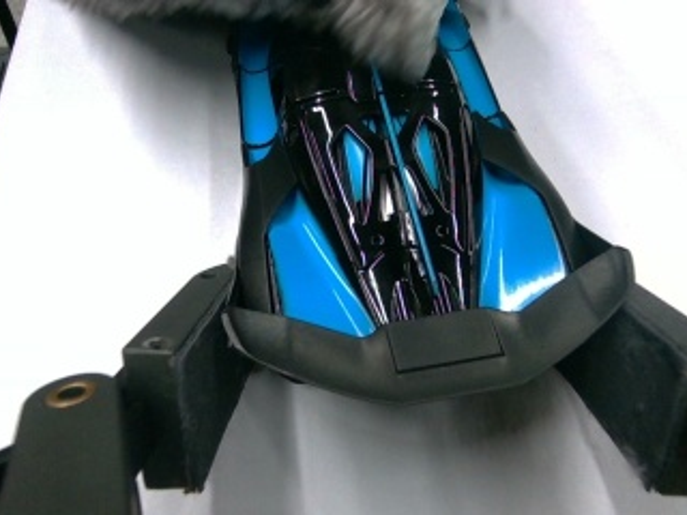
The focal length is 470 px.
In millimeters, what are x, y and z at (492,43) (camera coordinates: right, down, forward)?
(52, -74, 160)

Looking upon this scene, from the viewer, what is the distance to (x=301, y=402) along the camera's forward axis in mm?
101

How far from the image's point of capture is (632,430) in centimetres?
6.8

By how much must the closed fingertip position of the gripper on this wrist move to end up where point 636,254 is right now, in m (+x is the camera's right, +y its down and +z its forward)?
(0.062, -0.007, 0.004)

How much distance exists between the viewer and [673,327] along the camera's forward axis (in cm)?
6.4

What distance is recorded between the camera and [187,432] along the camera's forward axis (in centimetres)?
6.2

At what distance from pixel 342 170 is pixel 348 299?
2.5 centimetres

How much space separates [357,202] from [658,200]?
9.5 cm

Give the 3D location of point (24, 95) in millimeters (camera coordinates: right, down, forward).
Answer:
(-101, -52, 151)

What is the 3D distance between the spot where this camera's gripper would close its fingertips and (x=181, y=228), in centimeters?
5.8

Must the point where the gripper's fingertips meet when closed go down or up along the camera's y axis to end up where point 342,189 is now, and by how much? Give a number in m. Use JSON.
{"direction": "up", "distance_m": 0.018}

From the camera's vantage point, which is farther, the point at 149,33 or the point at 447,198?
the point at 149,33

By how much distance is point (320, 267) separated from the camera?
7.6 centimetres

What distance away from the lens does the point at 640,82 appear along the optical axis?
0.148 meters

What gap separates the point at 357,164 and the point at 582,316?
4.5 centimetres

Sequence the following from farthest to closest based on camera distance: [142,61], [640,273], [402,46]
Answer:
[142,61], [640,273], [402,46]

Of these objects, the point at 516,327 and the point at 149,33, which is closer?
the point at 516,327

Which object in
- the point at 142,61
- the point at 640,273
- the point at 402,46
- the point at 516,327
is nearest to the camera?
the point at 516,327

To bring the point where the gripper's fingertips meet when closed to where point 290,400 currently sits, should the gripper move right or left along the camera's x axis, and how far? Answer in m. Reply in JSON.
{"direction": "left", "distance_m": 0.024}

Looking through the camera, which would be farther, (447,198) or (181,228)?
(181,228)

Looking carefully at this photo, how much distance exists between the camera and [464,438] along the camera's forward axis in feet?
0.314

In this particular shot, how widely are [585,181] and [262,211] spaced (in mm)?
95

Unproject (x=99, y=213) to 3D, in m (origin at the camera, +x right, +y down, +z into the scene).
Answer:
(-0.065, -0.012, 0.127)

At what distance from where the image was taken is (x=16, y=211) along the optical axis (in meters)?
0.128

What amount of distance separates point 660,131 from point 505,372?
4.68 inches

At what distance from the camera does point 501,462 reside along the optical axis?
0.306 ft

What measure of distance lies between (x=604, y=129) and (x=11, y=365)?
0.169 meters
